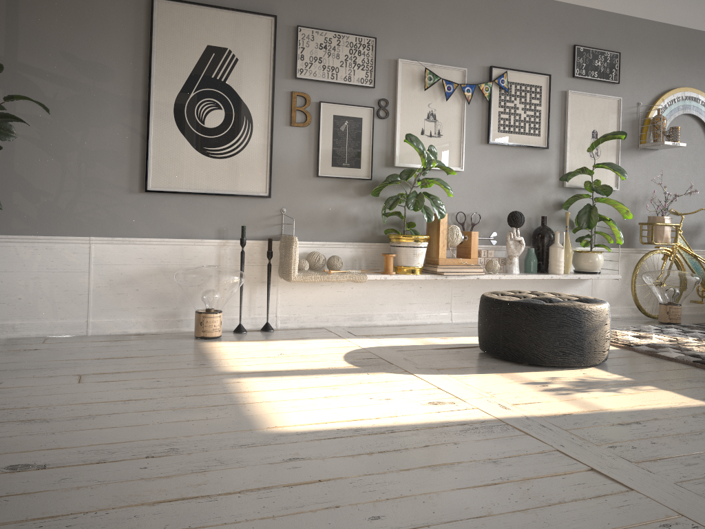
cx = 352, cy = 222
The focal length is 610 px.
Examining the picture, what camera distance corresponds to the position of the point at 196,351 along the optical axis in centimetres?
334

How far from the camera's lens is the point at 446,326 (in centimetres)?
448

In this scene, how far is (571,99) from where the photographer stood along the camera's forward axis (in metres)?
5.06

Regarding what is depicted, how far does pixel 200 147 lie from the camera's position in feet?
13.0

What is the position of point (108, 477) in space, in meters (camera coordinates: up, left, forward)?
(-0.71, 0.68, 1.69)

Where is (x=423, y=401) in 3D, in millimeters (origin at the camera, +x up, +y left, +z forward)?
(-740, -292, 2518)

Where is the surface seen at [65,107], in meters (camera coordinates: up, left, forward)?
(0.69, 1.73, 3.68)

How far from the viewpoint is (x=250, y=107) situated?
4.07 meters

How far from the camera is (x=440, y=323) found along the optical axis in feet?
15.1

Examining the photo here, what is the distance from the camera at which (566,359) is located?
319 centimetres

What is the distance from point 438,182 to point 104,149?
2.16 metres

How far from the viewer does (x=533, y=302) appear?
10.7 feet

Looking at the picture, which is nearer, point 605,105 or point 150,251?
point 150,251

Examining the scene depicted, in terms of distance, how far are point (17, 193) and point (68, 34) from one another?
1.00 meters

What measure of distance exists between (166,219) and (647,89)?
4244 millimetres

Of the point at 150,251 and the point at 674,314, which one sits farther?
the point at 674,314

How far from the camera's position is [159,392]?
8.29ft

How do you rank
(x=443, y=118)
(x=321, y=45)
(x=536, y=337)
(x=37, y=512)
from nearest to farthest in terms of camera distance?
(x=37, y=512), (x=536, y=337), (x=321, y=45), (x=443, y=118)

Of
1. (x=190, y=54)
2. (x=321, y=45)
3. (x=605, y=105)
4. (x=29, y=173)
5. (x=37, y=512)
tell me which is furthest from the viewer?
(x=605, y=105)

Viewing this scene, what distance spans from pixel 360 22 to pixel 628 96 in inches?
100

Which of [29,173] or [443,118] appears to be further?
[443,118]

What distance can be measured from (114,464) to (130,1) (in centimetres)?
300

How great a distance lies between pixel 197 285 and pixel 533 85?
310 centimetres
